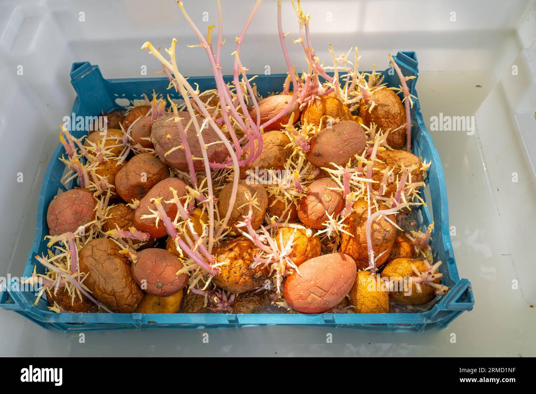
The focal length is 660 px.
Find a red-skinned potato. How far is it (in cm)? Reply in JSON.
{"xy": [173, 140], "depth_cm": 76.1}
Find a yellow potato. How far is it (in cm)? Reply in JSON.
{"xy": [160, 304], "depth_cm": 76.2}
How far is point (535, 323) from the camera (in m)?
0.816
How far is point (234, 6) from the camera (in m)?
0.924
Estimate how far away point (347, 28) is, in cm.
93.6
